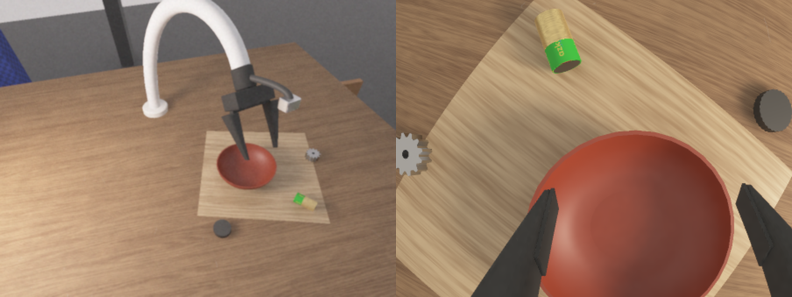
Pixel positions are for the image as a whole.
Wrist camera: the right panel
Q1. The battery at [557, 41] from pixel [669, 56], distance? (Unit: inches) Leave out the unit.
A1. 4.0

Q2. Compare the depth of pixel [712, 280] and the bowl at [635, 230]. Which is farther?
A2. bowl at [635, 230]

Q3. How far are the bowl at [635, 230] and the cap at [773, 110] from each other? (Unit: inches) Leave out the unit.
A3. 6.7

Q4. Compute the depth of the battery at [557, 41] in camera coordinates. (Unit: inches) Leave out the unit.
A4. 8.7

